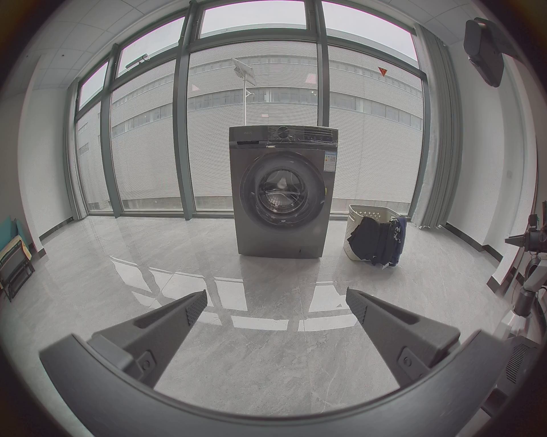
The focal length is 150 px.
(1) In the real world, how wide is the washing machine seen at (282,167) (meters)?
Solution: Around 0.575 meters across.
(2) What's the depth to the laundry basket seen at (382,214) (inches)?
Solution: Its depth is about 40.2 inches.
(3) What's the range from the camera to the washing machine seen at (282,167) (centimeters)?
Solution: That's 75.2 centimeters.
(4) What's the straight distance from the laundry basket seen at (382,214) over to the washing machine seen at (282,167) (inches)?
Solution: That's roughly 35.6 inches.
